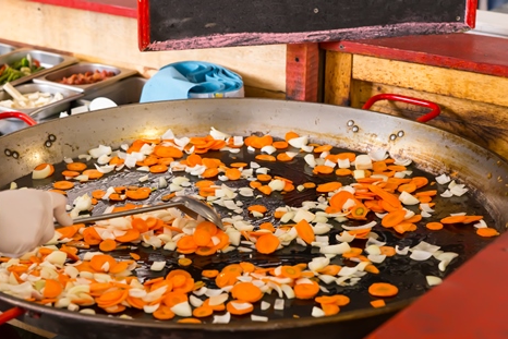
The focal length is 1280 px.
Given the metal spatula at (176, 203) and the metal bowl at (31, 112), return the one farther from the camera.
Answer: metal bowl
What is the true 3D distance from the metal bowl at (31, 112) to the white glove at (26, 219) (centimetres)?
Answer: 79
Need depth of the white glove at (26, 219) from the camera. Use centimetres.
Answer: 182
